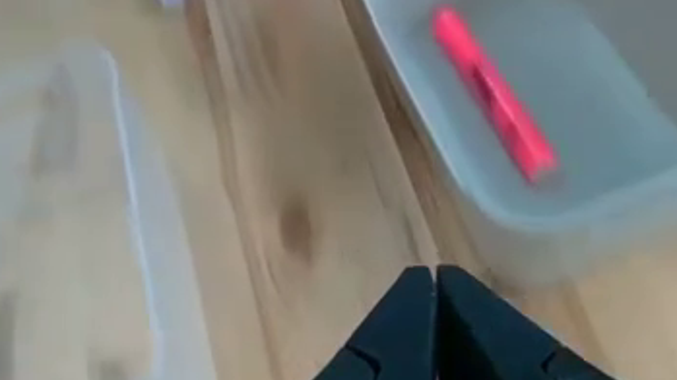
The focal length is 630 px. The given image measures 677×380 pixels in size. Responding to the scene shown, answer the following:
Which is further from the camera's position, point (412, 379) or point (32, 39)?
point (32, 39)

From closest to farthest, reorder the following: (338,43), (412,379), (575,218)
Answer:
(412,379)
(575,218)
(338,43)

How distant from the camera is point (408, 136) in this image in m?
0.354

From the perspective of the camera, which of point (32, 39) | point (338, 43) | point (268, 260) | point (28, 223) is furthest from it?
point (32, 39)

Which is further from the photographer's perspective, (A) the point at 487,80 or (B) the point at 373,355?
(A) the point at 487,80

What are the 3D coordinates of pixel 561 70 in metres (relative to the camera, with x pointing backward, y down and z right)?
(-0.354, -0.069, 0.129)

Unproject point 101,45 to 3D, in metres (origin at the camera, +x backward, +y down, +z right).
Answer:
(-0.441, -0.100, -0.162)

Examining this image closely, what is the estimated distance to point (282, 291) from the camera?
32.0cm

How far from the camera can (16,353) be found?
0.329 m

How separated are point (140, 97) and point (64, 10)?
0.392 feet

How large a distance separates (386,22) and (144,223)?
183mm

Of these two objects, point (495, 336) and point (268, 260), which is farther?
point (268, 260)

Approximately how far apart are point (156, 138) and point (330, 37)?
0.414 feet

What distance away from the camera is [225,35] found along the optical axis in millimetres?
423

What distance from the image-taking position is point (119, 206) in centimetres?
36.5

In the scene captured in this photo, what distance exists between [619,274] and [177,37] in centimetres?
31.4

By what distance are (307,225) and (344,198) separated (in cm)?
2.5

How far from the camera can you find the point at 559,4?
37.6 centimetres

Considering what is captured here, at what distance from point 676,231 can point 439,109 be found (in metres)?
0.139

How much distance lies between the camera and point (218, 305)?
32.3 centimetres

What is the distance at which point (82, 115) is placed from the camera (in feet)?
1.347

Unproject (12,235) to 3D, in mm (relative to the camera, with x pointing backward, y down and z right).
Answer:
(-369, 26, -186)

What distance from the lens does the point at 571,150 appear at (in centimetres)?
32.6
